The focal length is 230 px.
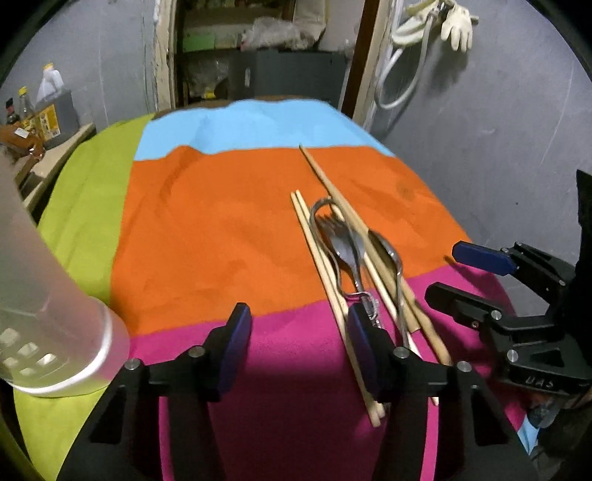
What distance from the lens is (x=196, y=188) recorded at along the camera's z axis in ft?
0.610

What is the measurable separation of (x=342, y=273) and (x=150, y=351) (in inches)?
5.32

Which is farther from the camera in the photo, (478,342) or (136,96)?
(136,96)

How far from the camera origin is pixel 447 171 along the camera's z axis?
618 millimetres

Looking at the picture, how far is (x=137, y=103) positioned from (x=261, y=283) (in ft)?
2.159

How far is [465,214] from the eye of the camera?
1.962 ft

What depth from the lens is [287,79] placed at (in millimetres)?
842

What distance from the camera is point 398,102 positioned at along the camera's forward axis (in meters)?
0.641

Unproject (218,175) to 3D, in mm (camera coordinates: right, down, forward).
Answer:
(-76, -71, 202)

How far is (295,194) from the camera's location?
203mm

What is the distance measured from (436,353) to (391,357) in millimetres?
79

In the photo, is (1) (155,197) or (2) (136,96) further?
(2) (136,96)

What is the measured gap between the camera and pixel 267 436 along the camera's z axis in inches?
3.36

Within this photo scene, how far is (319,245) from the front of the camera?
16.6 centimetres

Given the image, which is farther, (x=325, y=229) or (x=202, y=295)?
(x=325, y=229)

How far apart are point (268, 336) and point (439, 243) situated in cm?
17.9

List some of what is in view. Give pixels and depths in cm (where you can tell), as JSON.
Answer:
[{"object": "striped cloth", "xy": [221, 229], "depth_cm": 16.5}, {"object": "spoon", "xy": [389, 248], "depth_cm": 16.1}, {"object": "hanging glove", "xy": [459, 26]}]

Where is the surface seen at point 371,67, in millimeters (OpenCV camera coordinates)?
(272, -671, 602)
